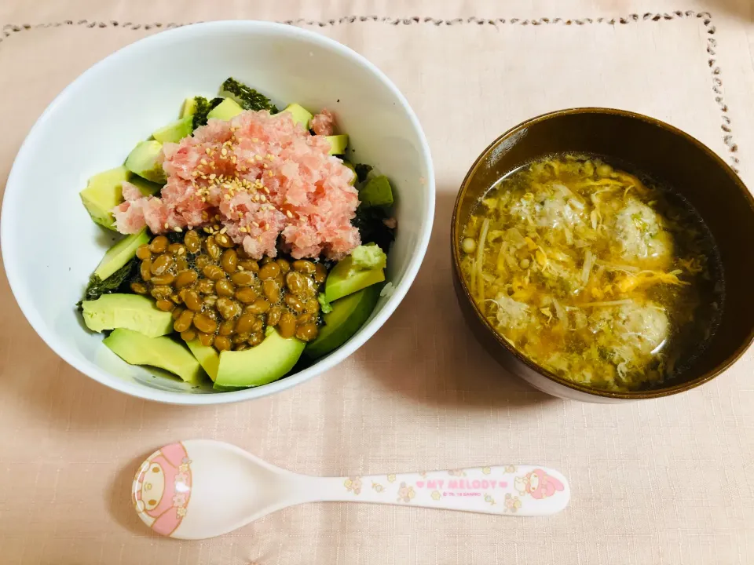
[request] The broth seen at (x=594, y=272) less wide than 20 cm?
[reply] yep
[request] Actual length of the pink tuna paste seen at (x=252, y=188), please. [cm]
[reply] 8.2 cm
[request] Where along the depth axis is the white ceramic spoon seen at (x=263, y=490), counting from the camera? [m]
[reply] 0.256 m
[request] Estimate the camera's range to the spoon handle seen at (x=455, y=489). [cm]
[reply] 25.5 cm
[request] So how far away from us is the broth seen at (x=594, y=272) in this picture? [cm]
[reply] 27.3 cm
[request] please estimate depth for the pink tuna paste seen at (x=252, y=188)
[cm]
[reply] 24.1 cm
